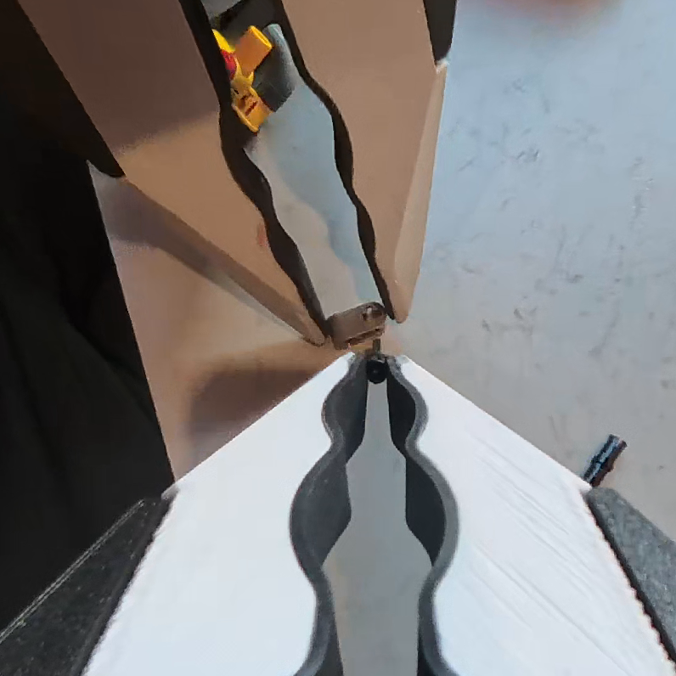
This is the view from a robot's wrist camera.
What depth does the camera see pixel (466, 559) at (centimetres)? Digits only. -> 8.1
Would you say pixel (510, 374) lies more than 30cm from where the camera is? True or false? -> false
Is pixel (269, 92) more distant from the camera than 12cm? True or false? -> true
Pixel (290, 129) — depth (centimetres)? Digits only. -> 20.9
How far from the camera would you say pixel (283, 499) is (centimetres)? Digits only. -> 9.4
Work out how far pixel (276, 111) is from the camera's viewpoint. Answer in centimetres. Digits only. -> 21.1
